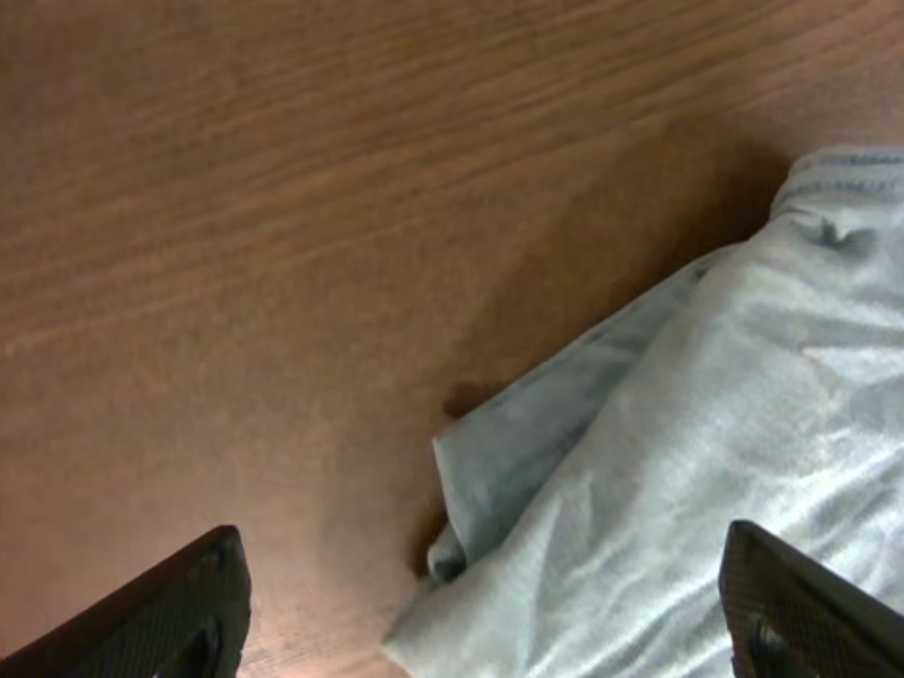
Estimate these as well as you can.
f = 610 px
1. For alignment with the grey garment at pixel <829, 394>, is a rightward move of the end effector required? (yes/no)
yes
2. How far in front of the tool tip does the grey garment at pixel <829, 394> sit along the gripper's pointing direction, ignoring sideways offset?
around 71mm
